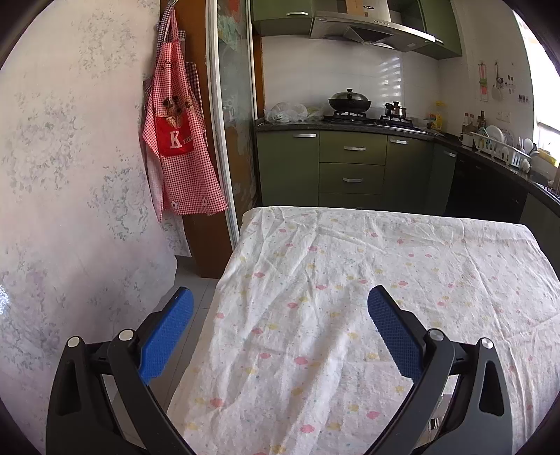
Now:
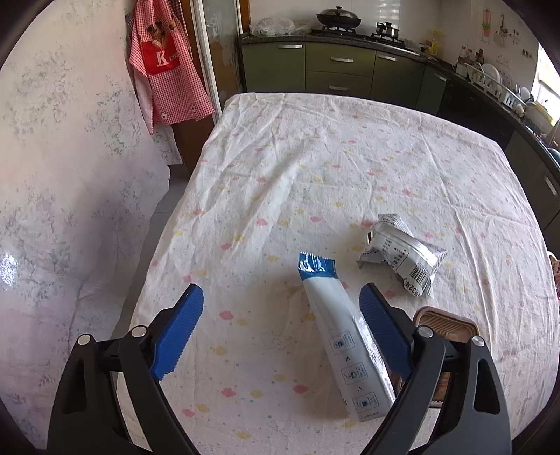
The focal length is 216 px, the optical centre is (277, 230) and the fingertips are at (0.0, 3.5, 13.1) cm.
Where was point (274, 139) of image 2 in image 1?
[311, 288]
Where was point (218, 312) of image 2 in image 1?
out of view
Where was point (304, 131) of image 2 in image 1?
[346, 272]
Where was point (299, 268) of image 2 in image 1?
out of view
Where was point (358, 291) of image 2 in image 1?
out of view
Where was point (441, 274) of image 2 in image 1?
out of view
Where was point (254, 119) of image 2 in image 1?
[282, 250]
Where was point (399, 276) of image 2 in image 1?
out of view
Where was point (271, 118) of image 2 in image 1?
[304, 250]
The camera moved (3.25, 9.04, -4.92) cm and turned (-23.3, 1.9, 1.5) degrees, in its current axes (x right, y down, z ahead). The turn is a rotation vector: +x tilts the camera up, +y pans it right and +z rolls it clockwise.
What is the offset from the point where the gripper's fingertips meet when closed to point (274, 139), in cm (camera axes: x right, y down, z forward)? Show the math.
Match in image 1: (311, 288)
Lens distortion: too large to triangulate
Estimated depth ≈ 27.3 cm
Right of the camera ≈ -0.5 cm
Down from the camera ≈ -12.2 cm
Offset = (right, down, depth) − fingertips = (-0.5, -12.2, 27.3) − (0.0, 3.5, 13.1) = (-0.5, -15.7, 14.2) cm
Is that point where the fingertips would close? no
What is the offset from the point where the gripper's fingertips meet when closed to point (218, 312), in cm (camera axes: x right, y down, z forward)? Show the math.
Match in image 1: out of view, so can't triangulate
Estimated depth ≈ 15.0 cm
Right of the camera ≈ -4.4 cm
Down from the camera ≈ 6.2 cm
Offset = (right, down, depth) − fingertips = (-4.4, 6.2, 15.0) − (0.0, 3.5, 13.1) = (-4.4, 2.7, 1.9) cm
Is that point where the fingertips would close? no
